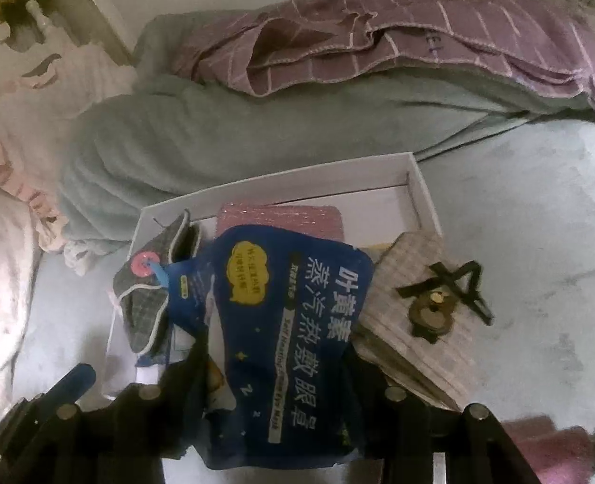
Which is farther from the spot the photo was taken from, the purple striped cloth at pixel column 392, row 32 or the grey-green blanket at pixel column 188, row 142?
grey-green blanket
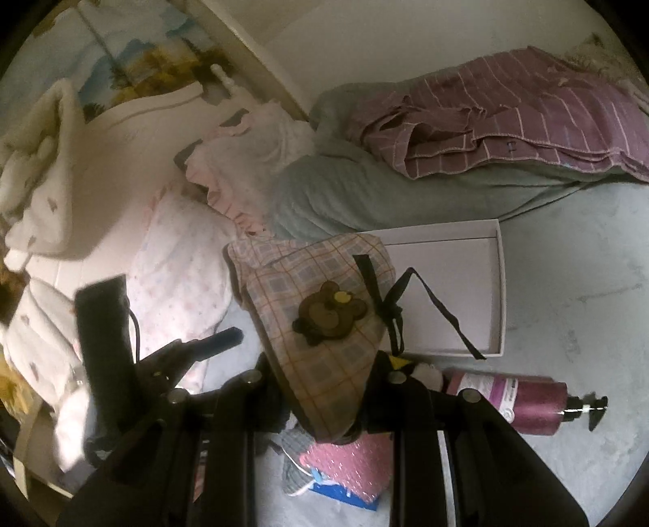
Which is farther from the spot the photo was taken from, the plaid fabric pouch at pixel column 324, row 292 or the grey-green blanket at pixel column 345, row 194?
grey-green blanket
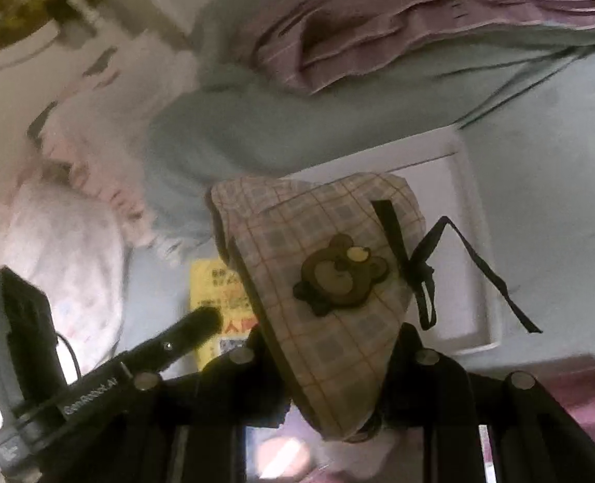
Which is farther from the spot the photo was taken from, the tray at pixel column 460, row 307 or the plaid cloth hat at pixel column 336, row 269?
tray
